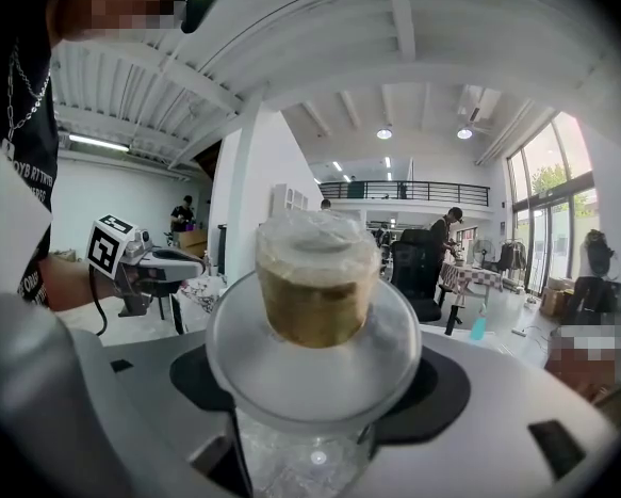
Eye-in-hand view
Does the spot at pixel (368, 178) lie beyond 10 metres of the camera? (yes/no)
Answer: No.
Looking at this photo, what's the depth of the spot at pixel (301, 179)?
Answer: Its depth is about 3.76 metres.
Is it the spot at pixel (407, 225) or the spot at pixel (439, 209) that's farther from the camera?
Answer: I think the spot at pixel (407, 225).
The spot at pixel (407, 225) from the spot at pixel (439, 209), distance?
Answer: approx 1.42 metres
How much depth separates the spot at pixel (267, 169) from the spot at pixel (368, 149)?
Answer: By about 2.82 metres.
distance from camera to the spot at pixel (420, 126)?
Answer: About 4.52 metres.
